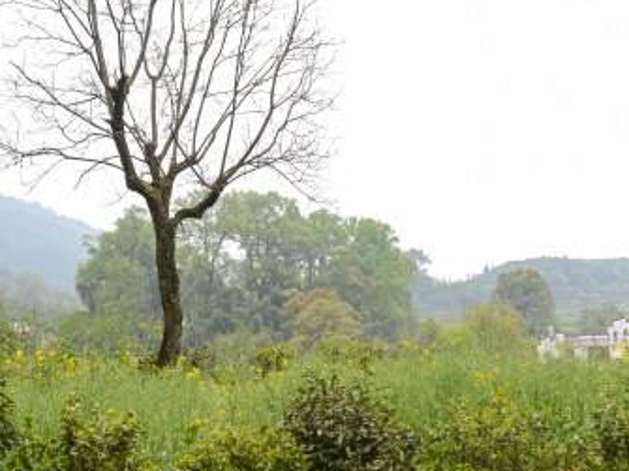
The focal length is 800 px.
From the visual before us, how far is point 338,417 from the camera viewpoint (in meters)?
6.27

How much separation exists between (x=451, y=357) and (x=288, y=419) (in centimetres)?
343

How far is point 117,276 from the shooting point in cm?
5312

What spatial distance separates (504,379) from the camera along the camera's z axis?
8.20 m

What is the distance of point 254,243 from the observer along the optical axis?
5272 centimetres

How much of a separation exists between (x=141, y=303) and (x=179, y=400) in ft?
143

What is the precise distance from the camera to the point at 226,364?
43.0ft

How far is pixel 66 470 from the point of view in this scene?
250 inches

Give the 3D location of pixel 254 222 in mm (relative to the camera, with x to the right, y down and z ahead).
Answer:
(-3892, -852, 52659)

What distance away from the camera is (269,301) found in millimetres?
51001

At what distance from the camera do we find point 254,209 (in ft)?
175

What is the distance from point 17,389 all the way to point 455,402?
16.7 feet

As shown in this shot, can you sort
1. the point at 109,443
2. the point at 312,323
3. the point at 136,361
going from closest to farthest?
the point at 109,443 < the point at 136,361 < the point at 312,323

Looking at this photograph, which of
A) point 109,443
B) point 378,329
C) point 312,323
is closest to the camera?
point 109,443

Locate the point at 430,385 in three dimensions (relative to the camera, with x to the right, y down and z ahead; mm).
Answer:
(1221, 1567, 8313)

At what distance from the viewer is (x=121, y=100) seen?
14319mm

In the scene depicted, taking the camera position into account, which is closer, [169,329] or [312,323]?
[169,329]

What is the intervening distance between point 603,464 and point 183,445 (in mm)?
3737

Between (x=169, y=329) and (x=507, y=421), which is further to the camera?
(x=169, y=329)

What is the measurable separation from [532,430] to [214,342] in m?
40.4

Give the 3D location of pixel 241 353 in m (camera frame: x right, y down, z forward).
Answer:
(-1.27, 2.09, 14.19)

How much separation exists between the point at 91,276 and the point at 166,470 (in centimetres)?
4985

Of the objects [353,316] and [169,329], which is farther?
[353,316]
